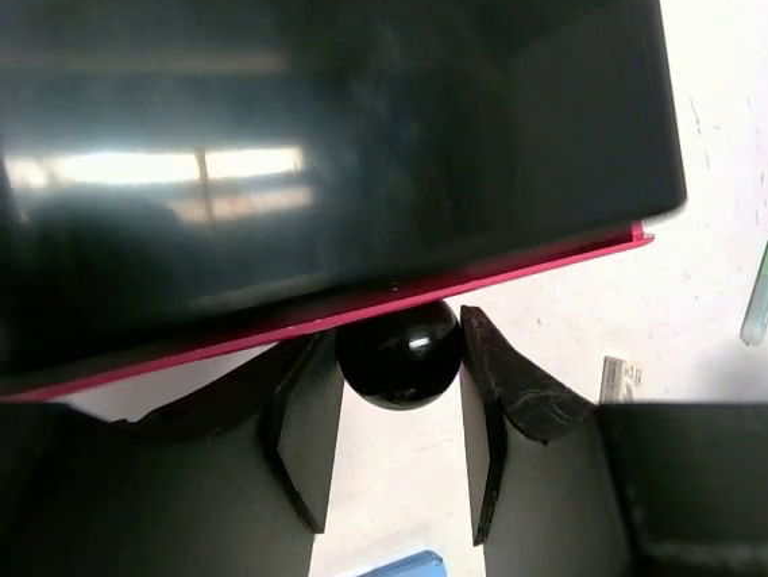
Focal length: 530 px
(1) How far would the fingers have to move in a straight line to touch the black knob?
Solution: It's 3.2 centimeters.
